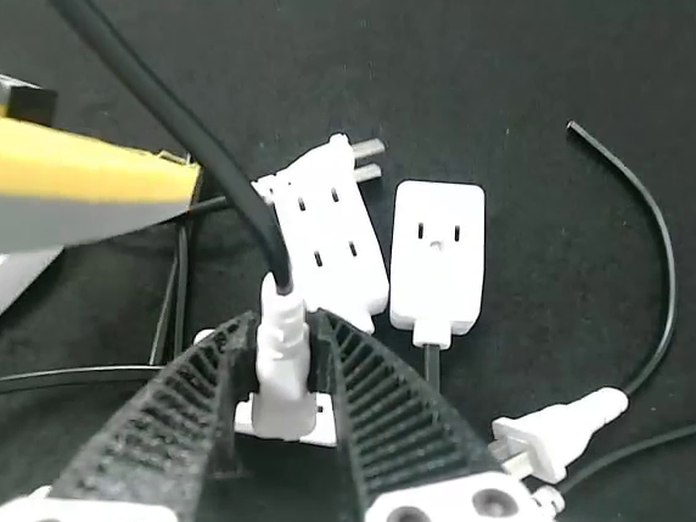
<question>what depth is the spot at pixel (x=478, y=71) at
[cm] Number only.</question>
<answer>24.5</answer>
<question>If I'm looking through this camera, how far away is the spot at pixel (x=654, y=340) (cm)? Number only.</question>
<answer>18.4</answer>
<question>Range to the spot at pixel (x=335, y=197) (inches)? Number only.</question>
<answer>7.5</answer>
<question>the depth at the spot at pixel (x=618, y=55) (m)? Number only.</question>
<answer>0.247</answer>
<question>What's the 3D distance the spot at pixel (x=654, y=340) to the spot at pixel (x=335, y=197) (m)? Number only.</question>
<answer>0.114</answer>
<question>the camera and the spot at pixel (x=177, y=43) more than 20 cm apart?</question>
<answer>yes</answer>
